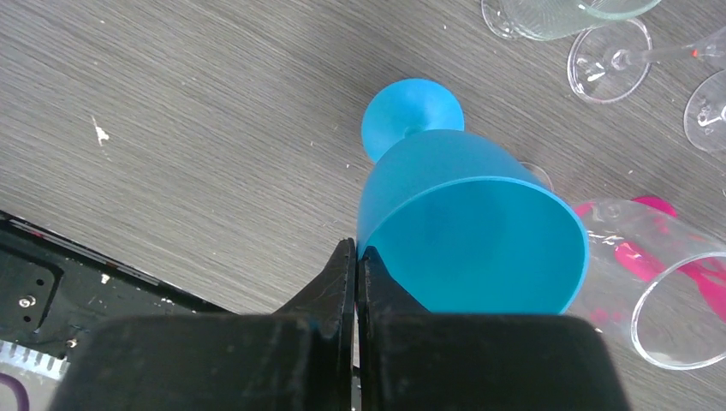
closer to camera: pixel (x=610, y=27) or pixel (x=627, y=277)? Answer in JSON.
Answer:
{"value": "pixel (x=627, y=277)"}
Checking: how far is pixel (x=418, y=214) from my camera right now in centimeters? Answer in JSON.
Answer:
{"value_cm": 18}
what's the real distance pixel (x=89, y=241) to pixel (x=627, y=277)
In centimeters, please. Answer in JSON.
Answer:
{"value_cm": 39}
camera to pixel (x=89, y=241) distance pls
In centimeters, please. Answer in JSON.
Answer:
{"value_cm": 32}
